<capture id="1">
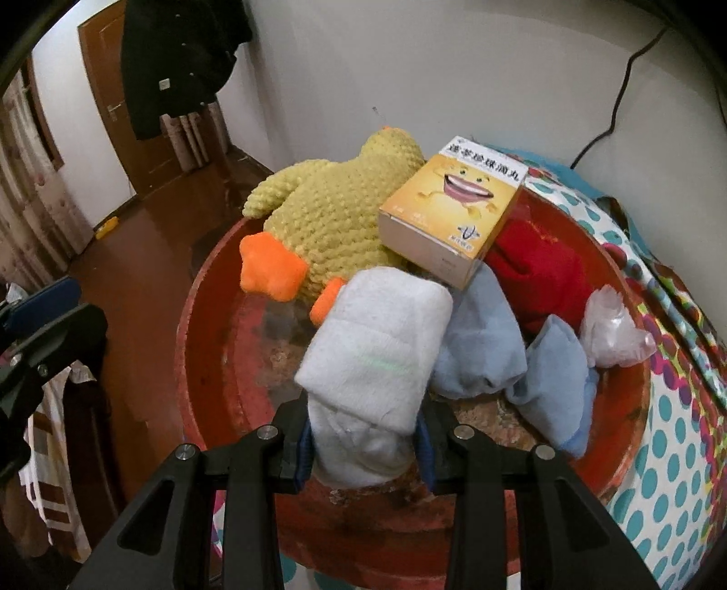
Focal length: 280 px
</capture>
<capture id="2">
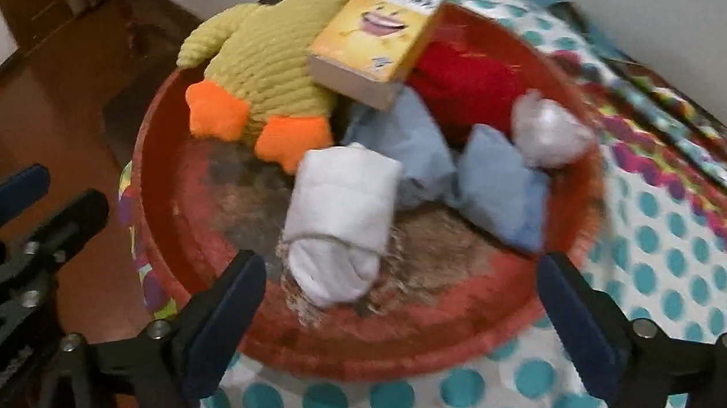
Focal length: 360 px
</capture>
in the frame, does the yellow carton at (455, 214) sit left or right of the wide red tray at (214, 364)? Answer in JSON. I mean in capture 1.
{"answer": "right"}
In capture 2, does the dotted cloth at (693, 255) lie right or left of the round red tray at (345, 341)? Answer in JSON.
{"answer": "right"}
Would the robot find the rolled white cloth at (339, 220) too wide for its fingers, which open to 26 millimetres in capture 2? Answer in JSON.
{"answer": true}
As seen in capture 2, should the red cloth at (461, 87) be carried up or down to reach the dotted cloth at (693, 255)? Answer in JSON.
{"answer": "down"}
